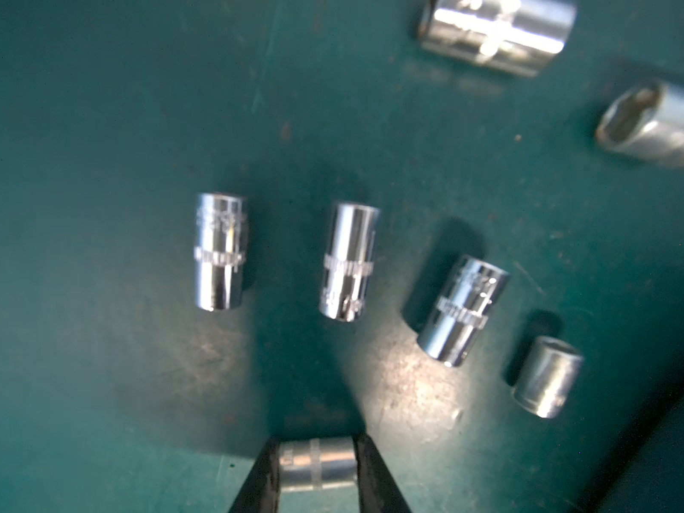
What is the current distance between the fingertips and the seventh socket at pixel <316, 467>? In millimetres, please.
The fingertips are 10 millimetres from the seventh socket at pixel <316, 467>.
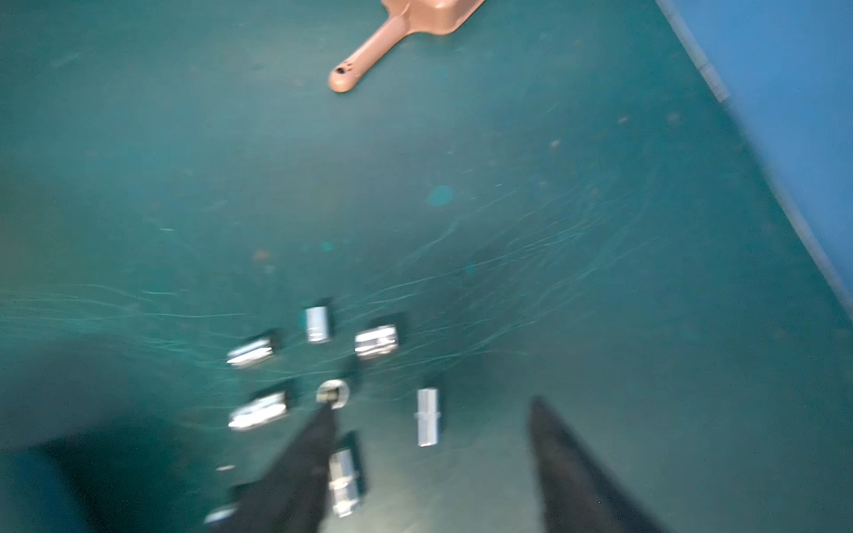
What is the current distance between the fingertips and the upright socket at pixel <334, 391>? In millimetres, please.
The fingertips are 106 millimetres from the upright socket at pixel <334, 391>.
